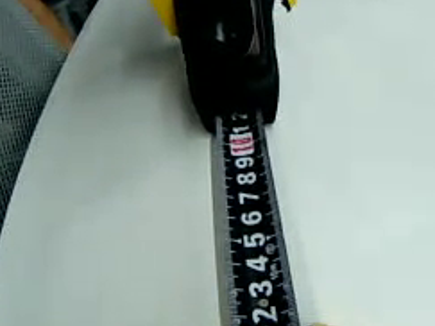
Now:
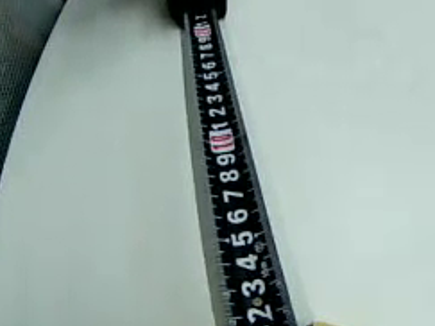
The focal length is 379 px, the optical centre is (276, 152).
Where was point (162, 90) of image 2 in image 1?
[183, 249]
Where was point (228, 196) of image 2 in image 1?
moved
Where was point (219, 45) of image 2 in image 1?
[267, 186]
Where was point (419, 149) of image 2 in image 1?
out of view
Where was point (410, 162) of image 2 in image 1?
out of view
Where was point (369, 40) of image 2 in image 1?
out of view
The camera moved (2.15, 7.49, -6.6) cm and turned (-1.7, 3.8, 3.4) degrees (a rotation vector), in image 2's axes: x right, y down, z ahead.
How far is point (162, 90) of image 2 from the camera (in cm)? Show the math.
Same point in image 1: (183, 249)
Lens distortion: too large to triangulate
Depth: about 21.5 cm
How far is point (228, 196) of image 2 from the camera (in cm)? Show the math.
Same point in image 1: it moved, so can't triangulate
Depth: about 15.3 cm
